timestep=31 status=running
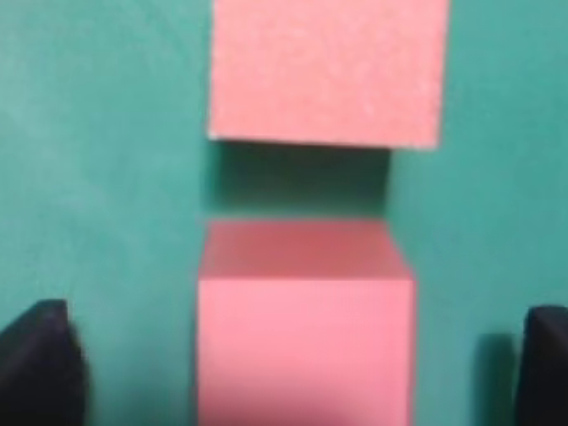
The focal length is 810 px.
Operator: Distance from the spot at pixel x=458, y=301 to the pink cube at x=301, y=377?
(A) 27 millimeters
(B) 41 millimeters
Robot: B
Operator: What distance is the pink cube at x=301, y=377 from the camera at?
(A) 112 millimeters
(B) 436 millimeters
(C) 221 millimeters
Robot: A
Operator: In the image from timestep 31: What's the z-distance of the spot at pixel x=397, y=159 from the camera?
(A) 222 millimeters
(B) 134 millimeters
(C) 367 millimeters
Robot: B
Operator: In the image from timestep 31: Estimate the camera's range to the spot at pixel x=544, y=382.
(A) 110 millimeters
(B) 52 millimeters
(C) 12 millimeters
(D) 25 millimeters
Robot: A
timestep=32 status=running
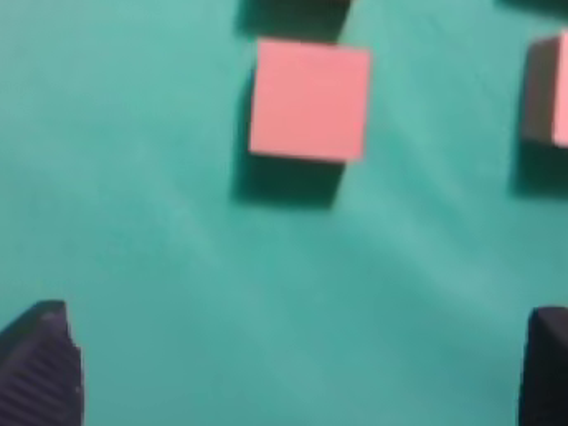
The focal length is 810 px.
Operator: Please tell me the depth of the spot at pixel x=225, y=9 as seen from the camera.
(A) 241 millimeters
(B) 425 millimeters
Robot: A
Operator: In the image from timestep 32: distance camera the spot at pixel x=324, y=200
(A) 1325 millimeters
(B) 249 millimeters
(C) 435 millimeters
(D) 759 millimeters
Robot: B
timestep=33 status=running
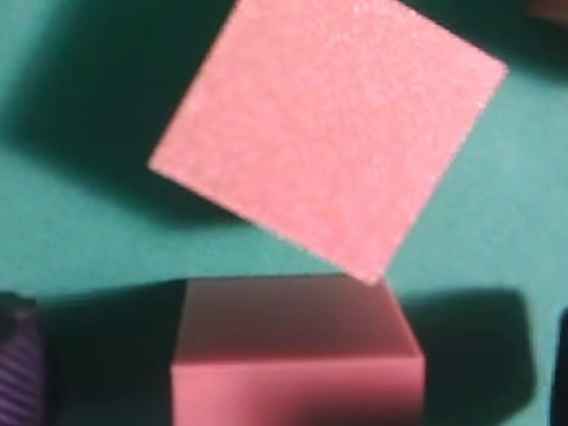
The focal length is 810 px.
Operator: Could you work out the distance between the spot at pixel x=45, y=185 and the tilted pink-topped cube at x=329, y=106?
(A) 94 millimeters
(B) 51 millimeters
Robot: B
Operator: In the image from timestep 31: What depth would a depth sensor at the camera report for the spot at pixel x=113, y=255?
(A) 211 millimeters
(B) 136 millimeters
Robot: B
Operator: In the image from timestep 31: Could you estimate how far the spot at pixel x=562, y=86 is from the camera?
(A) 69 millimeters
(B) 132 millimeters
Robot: B
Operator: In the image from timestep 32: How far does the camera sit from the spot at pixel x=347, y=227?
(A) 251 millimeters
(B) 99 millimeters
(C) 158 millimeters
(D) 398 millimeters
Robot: A
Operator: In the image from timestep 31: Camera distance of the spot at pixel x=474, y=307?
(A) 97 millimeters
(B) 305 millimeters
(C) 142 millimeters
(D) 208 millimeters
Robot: C
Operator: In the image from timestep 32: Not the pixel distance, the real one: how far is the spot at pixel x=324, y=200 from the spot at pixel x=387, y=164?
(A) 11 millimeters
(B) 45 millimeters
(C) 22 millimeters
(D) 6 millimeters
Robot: C
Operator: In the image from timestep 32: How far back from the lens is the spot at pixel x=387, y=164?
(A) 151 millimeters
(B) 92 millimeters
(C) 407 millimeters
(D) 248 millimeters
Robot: D
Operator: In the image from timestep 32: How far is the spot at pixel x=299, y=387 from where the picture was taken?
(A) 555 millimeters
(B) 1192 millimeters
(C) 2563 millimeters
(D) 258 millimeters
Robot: D
